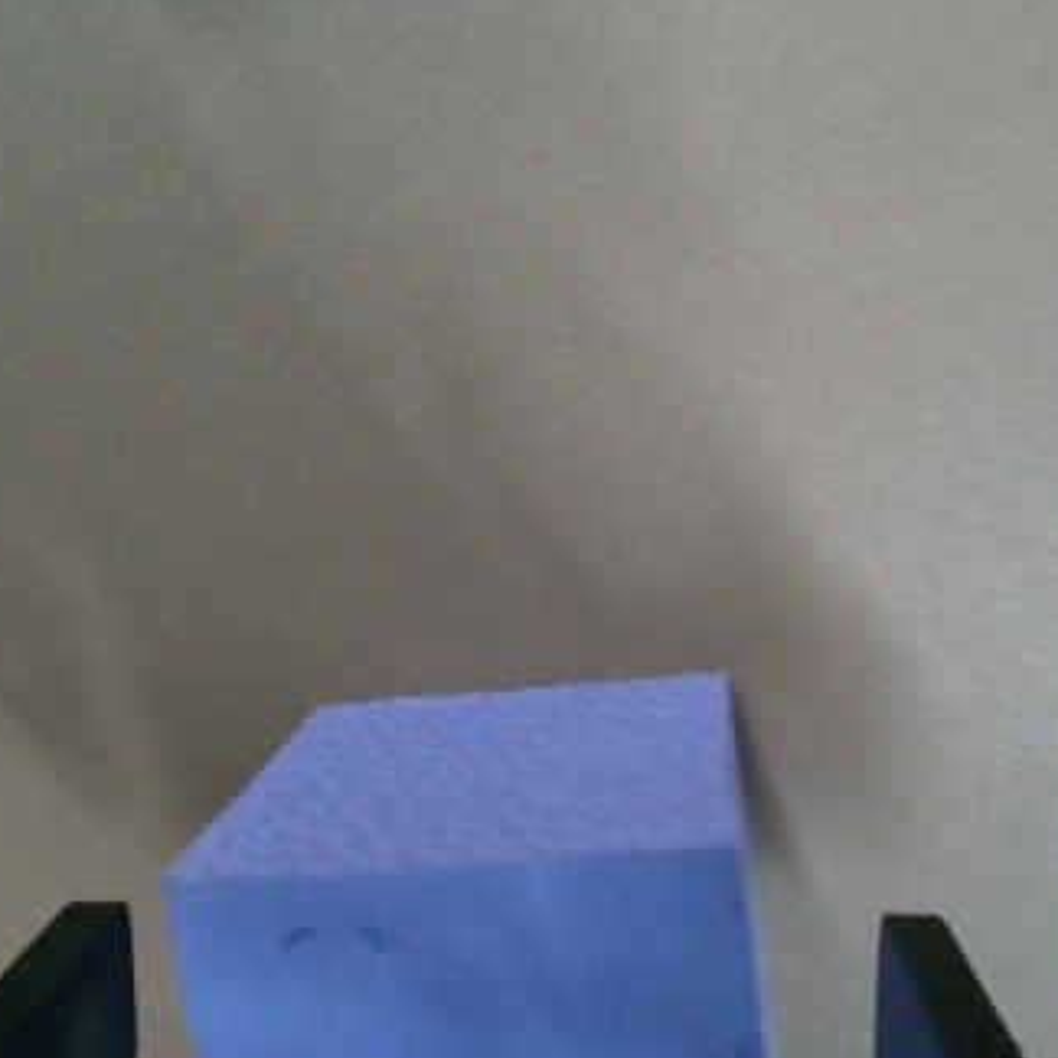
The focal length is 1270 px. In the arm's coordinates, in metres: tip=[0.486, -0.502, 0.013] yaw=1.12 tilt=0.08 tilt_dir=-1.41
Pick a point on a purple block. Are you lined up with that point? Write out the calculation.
Purple block: at (481, 991)
Spot straight below the gripper: (508, 975)
Offset right in the picture ≈ 0.004 m
Offset up in the picture ≈ 0.022 m
Picture right, in the arm's axes = (cos(yaw), sin(yaw)) = (cos(1.12), sin(1.12)) = (0.436, 0.900)
Picture up, in the arm's axes = (-sin(yaw), cos(yaw)) = (-0.900, 0.436)
Move = offset right × picture right + offset up × picture up = 0.004 × (0.436, 0.900) + 0.022 × (-0.900, 0.436) = (-0.018, 0.013) m
Goal = tip + move = (0.486, -0.502) + (-0.018, 0.013) = (0.468, -0.489) m
Distance to move = √((-0.018)² + 0.013²) = 0.022 m
Lined up (within 0.02 m)? 0.022 ≥ 0.02, so no
